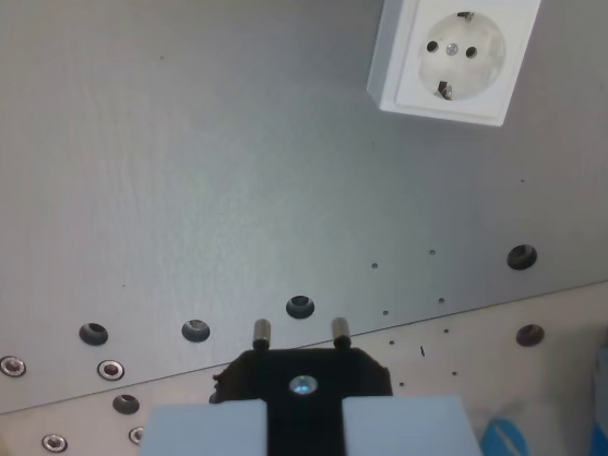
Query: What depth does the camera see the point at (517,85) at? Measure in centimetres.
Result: 36.4 cm
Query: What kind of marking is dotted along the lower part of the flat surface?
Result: Small round dark holes
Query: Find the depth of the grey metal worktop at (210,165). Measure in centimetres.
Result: 38.0 cm
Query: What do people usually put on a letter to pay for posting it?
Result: A postage stamp
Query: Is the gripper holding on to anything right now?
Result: No, there is nothing between its two fingers.
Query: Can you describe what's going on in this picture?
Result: A gripper with two short metal fingers is seen from above a flat grey surface with several round holes in it. A white power socket sits near the top right, and something blue is partly visible in the lower right corner. Most of the surface in the middle is bare.
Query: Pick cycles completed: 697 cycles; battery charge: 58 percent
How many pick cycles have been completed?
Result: 697 pick cycles have been completed.
